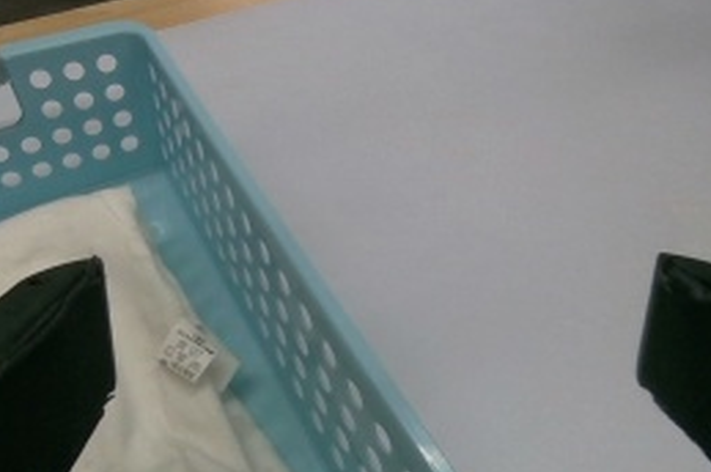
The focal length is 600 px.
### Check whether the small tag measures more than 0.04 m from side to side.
No.

